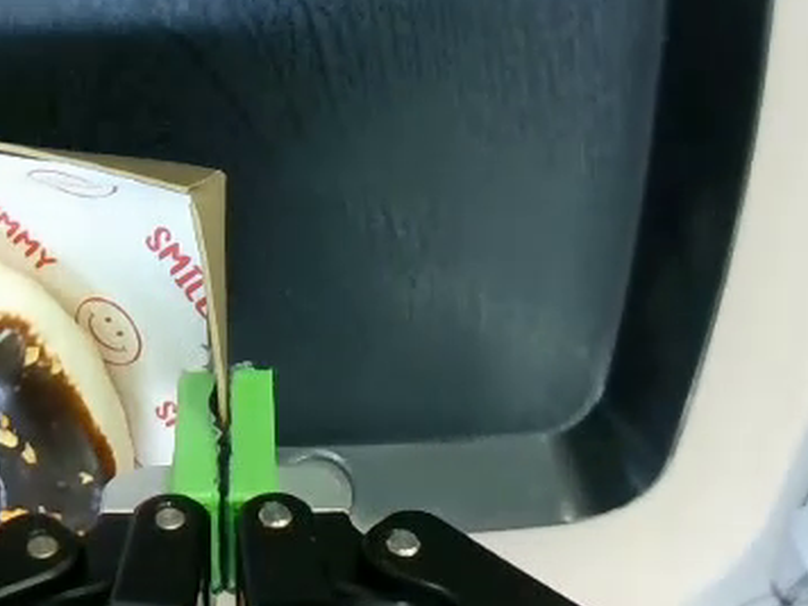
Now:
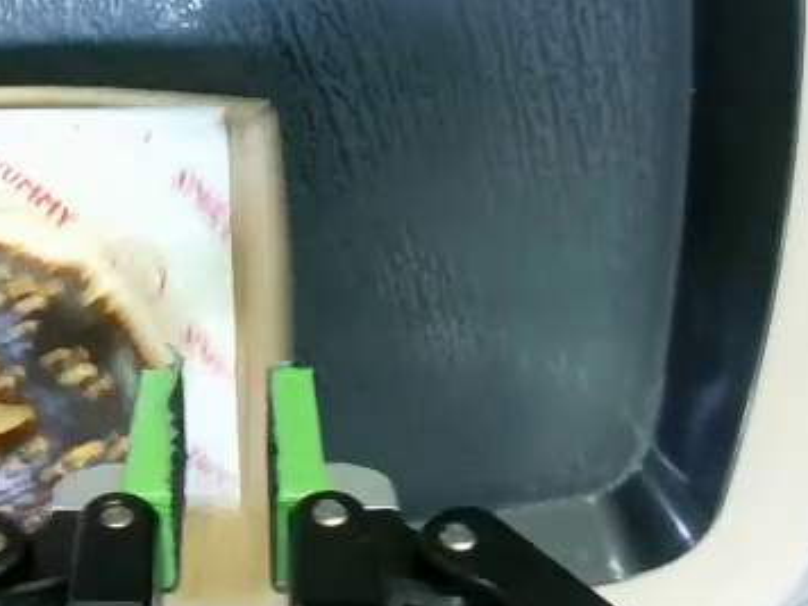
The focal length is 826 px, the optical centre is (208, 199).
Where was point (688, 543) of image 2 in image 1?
[639, 490]
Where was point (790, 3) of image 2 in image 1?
out of view
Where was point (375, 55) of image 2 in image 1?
out of view
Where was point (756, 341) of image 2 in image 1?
[713, 289]
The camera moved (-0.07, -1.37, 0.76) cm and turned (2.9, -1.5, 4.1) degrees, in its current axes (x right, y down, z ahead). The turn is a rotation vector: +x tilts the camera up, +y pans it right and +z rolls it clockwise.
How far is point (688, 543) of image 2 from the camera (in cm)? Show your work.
Match in image 1: (639, 490)
Lens distortion: too large to triangulate
Depth ≈ 21.2 cm
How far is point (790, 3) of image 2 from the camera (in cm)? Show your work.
Match in image 1: out of view, so can't triangulate
Depth ≈ 15.1 cm
